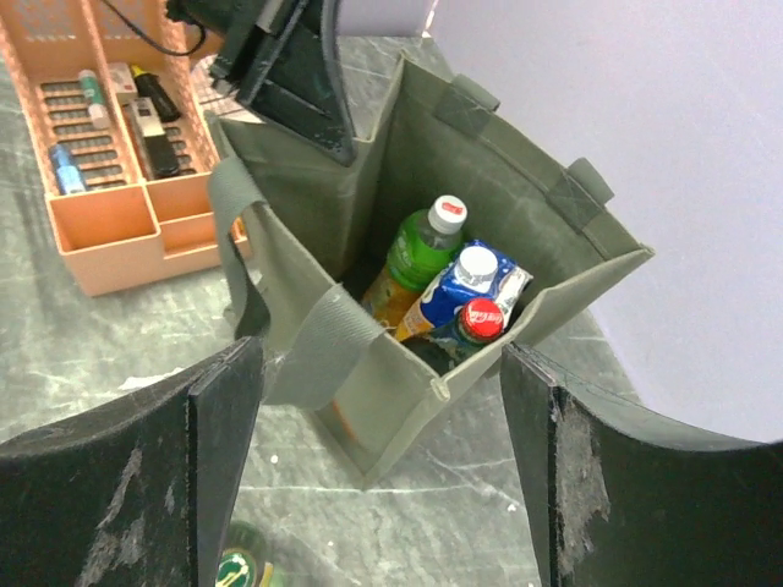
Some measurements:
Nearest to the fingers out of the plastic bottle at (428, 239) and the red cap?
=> Go with the red cap.
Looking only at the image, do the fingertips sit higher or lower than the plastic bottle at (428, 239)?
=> The fingertips are lower in the image.
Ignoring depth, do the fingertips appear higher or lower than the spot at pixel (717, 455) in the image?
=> The fingertips are higher in the image.
